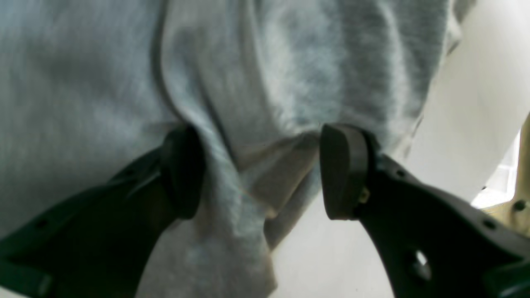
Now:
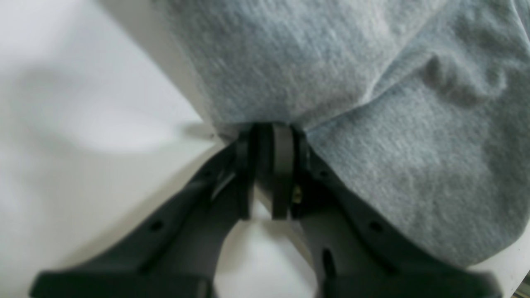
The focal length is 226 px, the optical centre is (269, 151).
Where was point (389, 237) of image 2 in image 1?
on the gripper
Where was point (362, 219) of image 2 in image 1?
on the gripper
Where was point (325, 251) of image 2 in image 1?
on the gripper
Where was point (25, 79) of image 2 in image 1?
out of view
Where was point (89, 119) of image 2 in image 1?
out of view
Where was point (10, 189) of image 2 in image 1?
out of view
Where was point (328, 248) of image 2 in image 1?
on the gripper
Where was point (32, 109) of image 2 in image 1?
out of view
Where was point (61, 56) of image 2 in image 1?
out of view
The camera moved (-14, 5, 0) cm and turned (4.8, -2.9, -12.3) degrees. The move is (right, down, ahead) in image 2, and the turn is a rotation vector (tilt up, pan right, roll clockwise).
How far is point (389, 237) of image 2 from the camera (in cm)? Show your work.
Same point in image 1: it moves with the camera, so can't triangulate
Depth: about 5.8 cm
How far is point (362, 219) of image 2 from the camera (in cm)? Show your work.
Same point in image 1: it moves with the camera, so can't triangulate
Depth: about 6.4 cm
